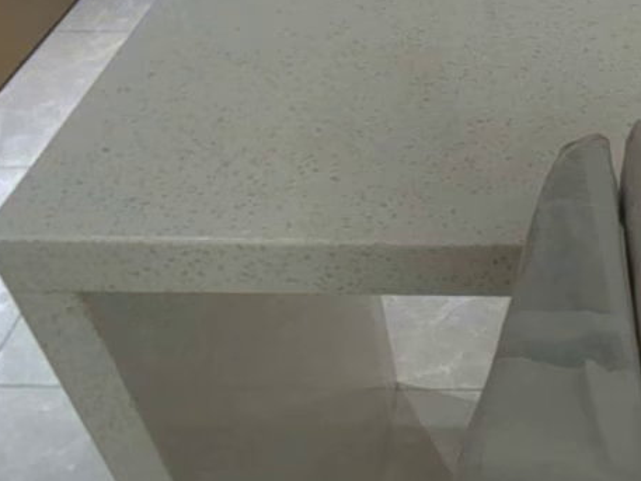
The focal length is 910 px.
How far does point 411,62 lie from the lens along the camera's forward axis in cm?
62.1

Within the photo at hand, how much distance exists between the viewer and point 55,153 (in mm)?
580

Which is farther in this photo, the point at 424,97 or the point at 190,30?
the point at 190,30

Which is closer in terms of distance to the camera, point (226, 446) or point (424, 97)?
point (424, 97)

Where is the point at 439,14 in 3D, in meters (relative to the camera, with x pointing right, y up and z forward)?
(0.088, 0.165, 0.667)

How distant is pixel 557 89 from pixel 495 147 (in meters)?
0.076

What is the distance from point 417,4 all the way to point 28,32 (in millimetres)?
2120

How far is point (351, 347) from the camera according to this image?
1.169 meters

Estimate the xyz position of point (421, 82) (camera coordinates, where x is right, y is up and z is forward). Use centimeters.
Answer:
(6.7, 10.3, 59.7)

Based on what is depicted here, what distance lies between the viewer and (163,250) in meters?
0.512

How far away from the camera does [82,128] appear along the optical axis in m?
0.600

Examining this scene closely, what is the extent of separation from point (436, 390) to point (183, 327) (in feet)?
2.890

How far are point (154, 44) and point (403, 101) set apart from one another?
19.3 centimetres

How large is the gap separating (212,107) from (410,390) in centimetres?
97.8

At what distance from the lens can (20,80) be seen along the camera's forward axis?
2.493m

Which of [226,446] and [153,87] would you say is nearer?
[153,87]

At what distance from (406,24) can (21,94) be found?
1.939 metres

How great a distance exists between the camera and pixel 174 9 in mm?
714

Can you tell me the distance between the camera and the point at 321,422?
1.041 metres

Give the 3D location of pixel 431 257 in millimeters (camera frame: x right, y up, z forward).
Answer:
(59, -9, 479)

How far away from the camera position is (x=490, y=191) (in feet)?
1.646
